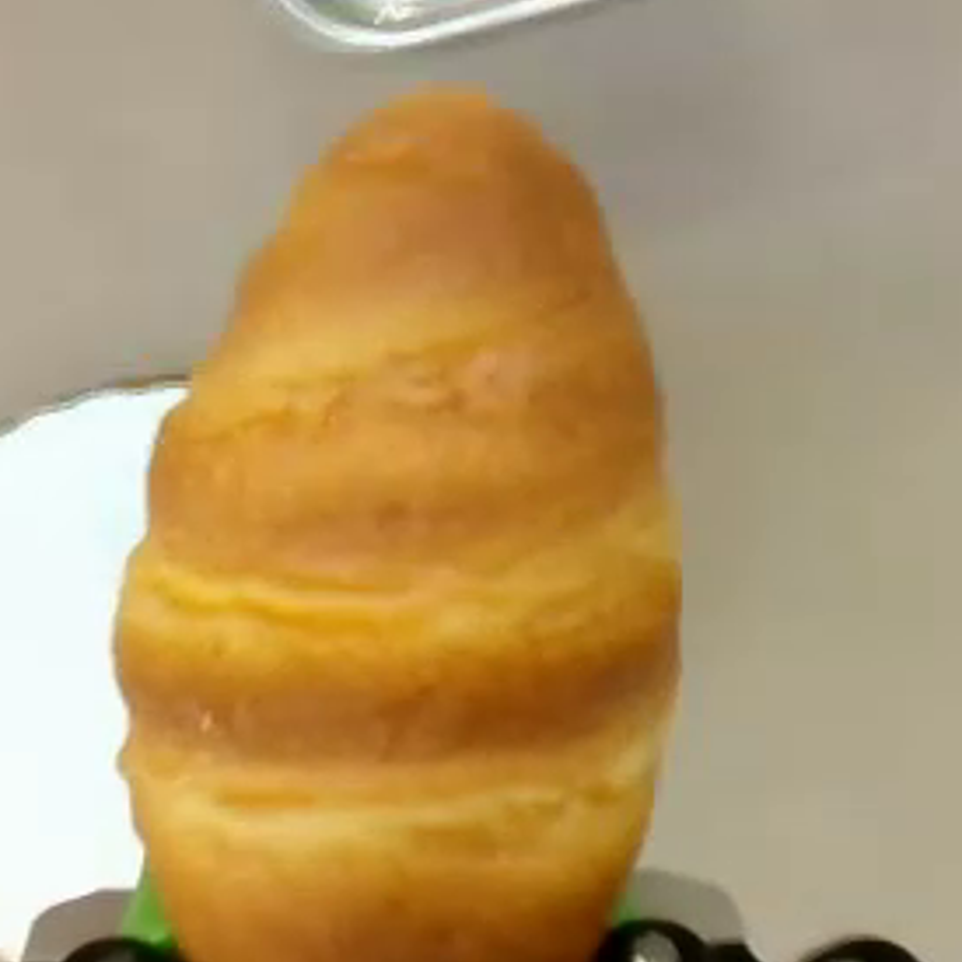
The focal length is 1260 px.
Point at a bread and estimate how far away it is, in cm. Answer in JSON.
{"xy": [400, 603], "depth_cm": 10.5}
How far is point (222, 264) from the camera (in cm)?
35.1
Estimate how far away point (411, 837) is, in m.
0.104
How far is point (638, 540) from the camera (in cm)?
11.1
